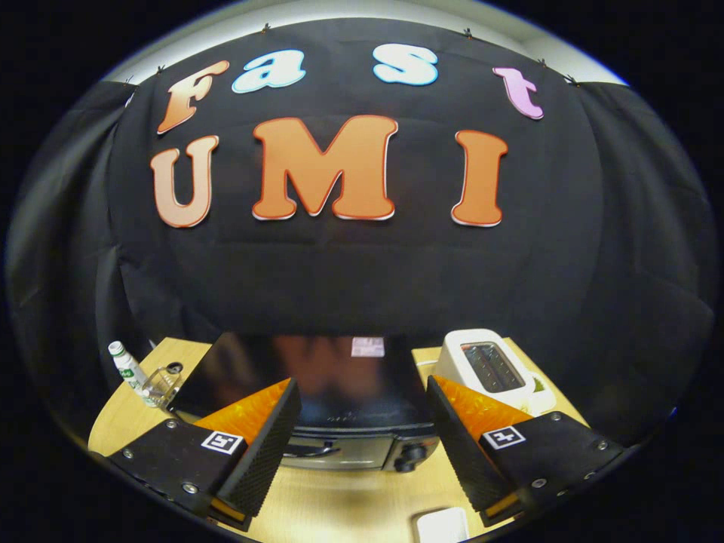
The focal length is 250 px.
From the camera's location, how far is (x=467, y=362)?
1.124 feet

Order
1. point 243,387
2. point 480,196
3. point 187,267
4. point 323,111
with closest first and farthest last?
1. point 243,387
2. point 323,111
3. point 480,196
4. point 187,267

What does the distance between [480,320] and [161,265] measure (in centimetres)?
104.6

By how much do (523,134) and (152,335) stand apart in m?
1.565

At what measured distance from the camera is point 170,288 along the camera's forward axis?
0.650 m

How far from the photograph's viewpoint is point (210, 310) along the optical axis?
2.188 feet

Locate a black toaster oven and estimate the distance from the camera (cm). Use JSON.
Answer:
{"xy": [310, 381], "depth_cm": 26.2}

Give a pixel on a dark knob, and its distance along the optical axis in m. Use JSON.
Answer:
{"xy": [410, 457], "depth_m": 0.186}

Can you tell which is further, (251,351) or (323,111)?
(323,111)

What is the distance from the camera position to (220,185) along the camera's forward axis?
0.530m

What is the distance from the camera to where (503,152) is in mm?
506

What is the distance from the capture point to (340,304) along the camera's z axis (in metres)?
0.646

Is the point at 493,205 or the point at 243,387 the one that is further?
the point at 493,205

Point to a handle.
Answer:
(310,450)

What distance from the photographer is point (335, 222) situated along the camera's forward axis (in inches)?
22.55

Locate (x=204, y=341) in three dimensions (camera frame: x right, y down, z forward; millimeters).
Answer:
(-563, 279, 717)

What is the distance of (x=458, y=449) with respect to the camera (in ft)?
0.236

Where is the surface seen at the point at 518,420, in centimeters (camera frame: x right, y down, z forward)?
(7.0, 7.5, 7.3)

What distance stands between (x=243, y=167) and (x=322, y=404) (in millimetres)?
601

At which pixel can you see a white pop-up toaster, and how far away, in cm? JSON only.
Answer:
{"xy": [487, 366], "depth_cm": 32.9}

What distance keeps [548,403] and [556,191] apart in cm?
66.0

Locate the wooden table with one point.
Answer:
[336, 501]

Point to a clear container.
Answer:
(161, 385)
